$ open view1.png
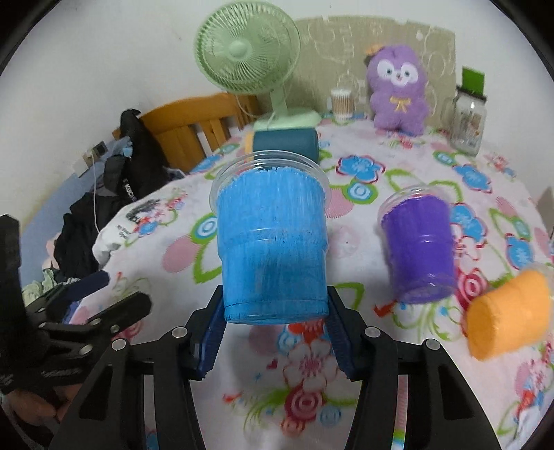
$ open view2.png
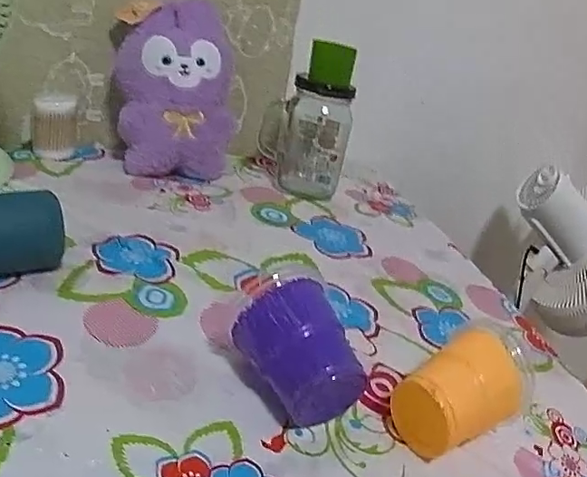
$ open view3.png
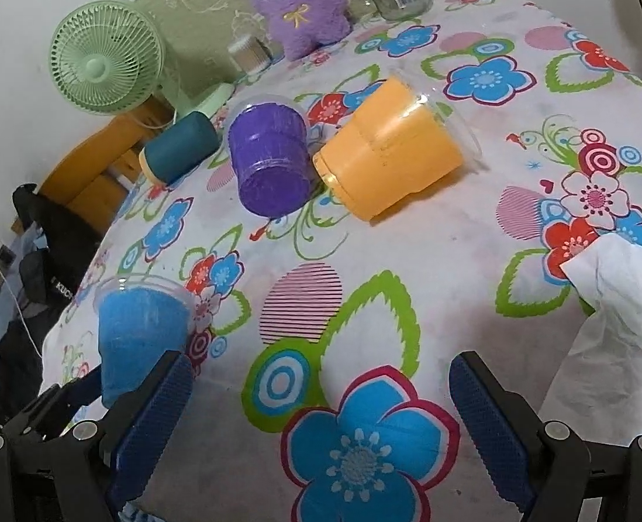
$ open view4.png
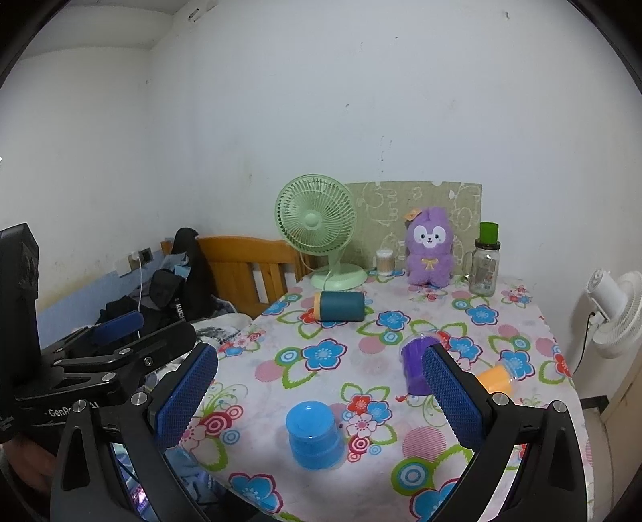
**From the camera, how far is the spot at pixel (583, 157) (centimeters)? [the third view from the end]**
104

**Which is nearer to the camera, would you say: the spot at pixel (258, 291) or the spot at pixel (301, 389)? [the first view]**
spot at pixel (258, 291)

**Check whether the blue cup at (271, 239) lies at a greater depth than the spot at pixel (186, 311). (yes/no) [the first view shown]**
no

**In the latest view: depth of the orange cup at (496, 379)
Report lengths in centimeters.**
24

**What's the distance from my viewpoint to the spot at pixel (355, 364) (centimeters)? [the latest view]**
42

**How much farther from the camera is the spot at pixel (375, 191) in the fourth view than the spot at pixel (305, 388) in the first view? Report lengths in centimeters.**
59

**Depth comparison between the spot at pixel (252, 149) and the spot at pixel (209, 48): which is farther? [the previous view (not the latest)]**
spot at pixel (209, 48)

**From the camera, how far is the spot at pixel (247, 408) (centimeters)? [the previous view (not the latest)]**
19

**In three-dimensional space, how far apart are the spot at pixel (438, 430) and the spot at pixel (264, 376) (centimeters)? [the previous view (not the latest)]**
10

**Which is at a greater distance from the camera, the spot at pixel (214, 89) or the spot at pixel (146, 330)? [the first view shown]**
spot at pixel (214, 89)

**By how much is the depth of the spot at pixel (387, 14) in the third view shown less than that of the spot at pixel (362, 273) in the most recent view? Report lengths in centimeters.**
32

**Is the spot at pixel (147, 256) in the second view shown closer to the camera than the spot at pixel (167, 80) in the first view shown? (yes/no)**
yes

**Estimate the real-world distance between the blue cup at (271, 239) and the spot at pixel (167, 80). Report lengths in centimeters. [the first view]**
86

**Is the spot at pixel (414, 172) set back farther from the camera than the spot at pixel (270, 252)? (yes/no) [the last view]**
no

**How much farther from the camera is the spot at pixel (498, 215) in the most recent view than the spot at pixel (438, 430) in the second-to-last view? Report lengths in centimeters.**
44

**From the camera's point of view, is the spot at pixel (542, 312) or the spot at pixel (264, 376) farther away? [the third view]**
spot at pixel (264, 376)

